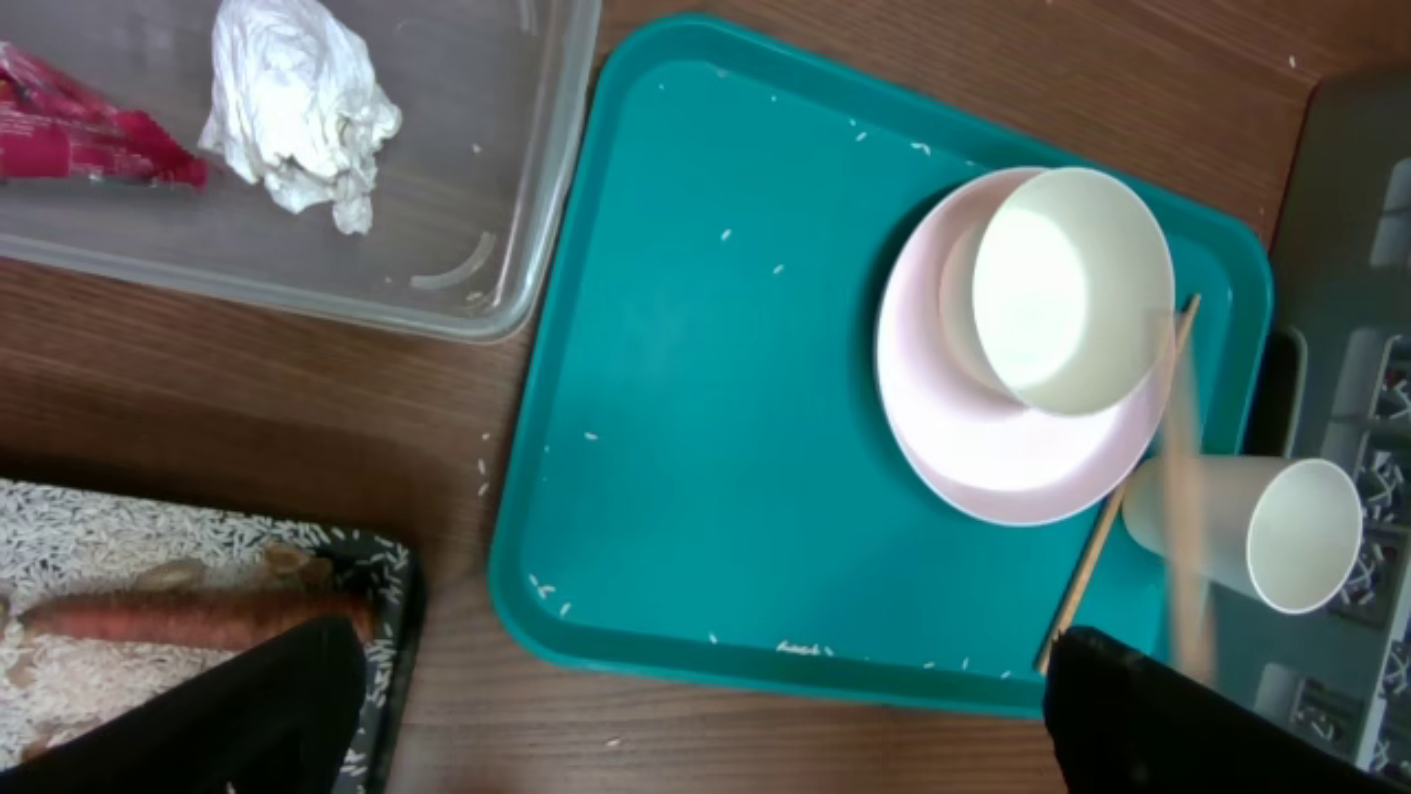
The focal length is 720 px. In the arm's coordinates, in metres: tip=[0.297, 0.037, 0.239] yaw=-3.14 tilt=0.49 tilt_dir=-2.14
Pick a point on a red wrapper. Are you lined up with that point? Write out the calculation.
Red wrapper: pixel (71, 135)
Going straight down, the gripper lands at: (559, 445)
Gap right in the picture ≈ -0.170 m
Gap up in the picture ≈ 0.116 m
Picture right, in the arm's axes = (cos(yaw), sin(yaw)) = (cos(-3.14), sin(-3.14)) = (-1.000, -0.002)
Picture up, in the arm's axes = (-sin(yaw), cos(yaw)) = (0.002, -1.000)
Move = gap right · picture right + gap up · picture up = -0.170 · (-1.000, -0.002) + 0.116 · (0.002, -1.000) = (0.170, -0.116) m
Goal = tip + move = (0.297, 0.037) + (0.170, -0.116) = (0.467, -0.079) m
Distance to move = √(0.170² + (-0.116)²) = 0.206 m
Lined up (within 0.02 m)? 0.206 ≥ 0.02, so no
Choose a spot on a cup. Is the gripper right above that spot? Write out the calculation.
Cup: pixel (1282, 510)
Going straight down, the gripper lands at: (559, 445)
Gap right in the picture ≈ 0.361 m
Gap up in the picture ≈ -0.035 m
Picture right, in the arm's axes = (cos(yaw), sin(yaw)) = (cos(-3.14), sin(-3.14)) = (-1.000, -0.002)
Picture up, in the arm's axes = (-sin(yaw), cos(yaw)) = (0.002, -1.000)
Move = gap right · picture right + gap up · picture up = 0.361 · (-1.000, -0.002) + (-0.035) · (0.002, -1.000) = (-0.361, 0.034) m
Goal = tip + move = (0.297, 0.037) + (-0.361, 0.034) = (-0.064, 0.071) m
Distance to move = √((-0.361)² + 0.034²) = 0.363 m
Lined up (within 0.02 m)? 0.363 ≥ 0.02, so no
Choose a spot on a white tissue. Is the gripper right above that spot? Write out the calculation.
White tissue: pixel (300, 122)
Going straight down, the gripper lands at: (559, 445)
Gap right in the picture ≈ -0.096 m
Gap up in the picture ≈ 0.124 m
Picture right, in the arm's axes = (cos(yaw), sin(yaw)) = (cos(-3.14), sin(-3.14)) = (-1.000, -0.002)
Picture up, in the arm's axes = (-sin(yaw), cos(yaw)) = (0.002, -1.000)
Move = gap right · picture right + gap up · picture up = -0.096 · (-1.000, -0.002) + 0.124 · (0.002, -1.000) = (0.096, -0.124) m
Goal = tip + move = (0.297, 0.037) + (0.096, -0.124) = (0.393, -0.087) m
Distance to move = √(0.096² + (-0.124)²) = 0.157 m
Lined up (within 0.02 m)? 0.157 ≥ 0.02, so no
